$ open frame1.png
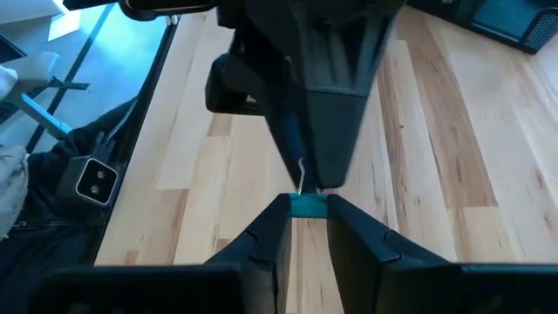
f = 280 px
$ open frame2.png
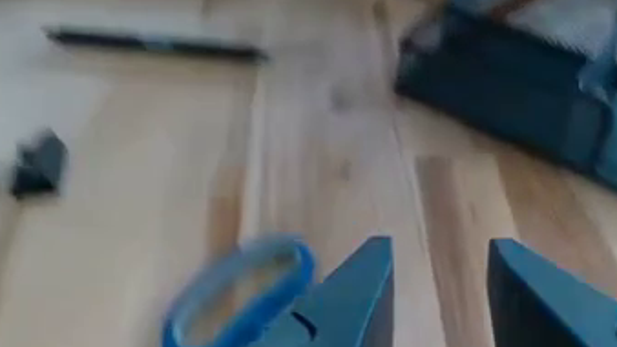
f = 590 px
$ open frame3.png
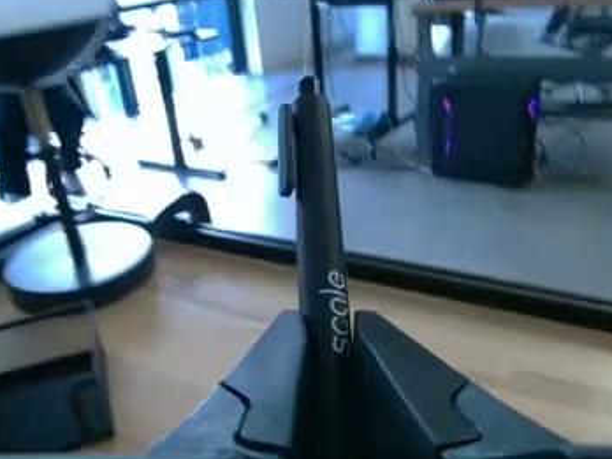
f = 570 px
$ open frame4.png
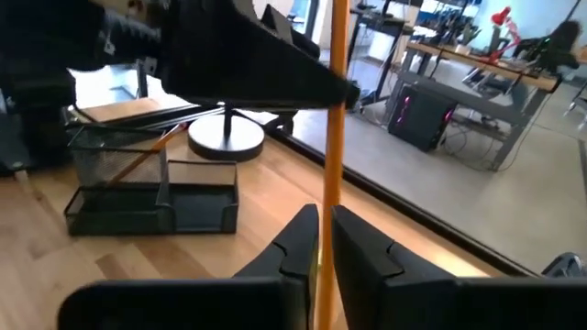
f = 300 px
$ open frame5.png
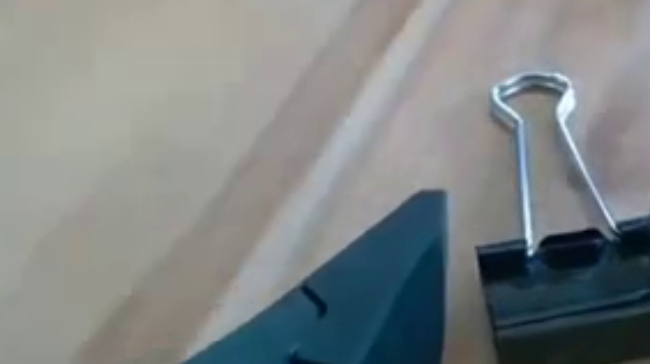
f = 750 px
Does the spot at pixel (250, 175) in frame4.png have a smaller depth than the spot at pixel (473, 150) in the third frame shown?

yes

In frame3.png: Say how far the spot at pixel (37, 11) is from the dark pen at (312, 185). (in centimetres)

~41.5 cm

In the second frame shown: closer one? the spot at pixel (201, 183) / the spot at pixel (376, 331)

the spot at pixel (376, 331)

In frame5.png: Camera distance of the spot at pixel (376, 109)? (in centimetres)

~12.9 cm

